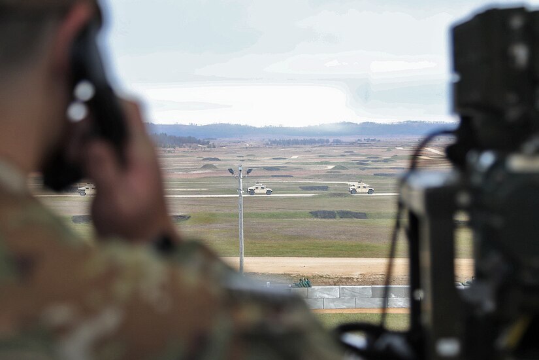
What would a ruler say the black handset at (91, 103) is, lengthwise?
Answer: about 0.21 metres
Across, is the black handset at (91, 103) bigger than 0.1 metres?
Answer: no
What's the z-distance of the black cable at (399, 214) from the camera?
Answer: about 1.37 metres
